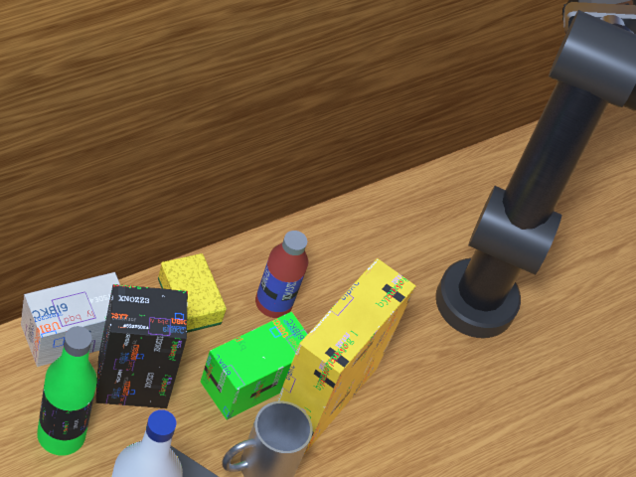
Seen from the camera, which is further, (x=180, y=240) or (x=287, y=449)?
(x=180, y=240)

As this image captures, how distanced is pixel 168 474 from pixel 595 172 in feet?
3.14

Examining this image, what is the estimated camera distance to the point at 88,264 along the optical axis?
109.20 inches

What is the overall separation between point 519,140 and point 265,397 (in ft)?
2.05

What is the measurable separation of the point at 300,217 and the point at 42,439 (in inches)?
20.10

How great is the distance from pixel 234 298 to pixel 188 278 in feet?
0.26

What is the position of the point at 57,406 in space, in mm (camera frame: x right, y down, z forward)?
(-304, 196, 1870)

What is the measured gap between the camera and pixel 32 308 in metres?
1.99

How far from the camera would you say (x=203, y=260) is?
2124 millimetres

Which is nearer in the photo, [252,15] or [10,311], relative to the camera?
[252,15]

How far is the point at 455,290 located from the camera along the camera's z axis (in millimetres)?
2190

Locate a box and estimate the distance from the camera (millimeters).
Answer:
[141, 346], 1905 millimeters

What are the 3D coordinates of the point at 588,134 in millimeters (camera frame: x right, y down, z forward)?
(330, -127, 1956)

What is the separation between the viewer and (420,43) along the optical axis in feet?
9.13

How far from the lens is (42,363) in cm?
202.4

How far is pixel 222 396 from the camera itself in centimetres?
202.2

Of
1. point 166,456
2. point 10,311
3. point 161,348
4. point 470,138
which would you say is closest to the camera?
point 166,456

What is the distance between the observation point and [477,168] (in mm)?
2370
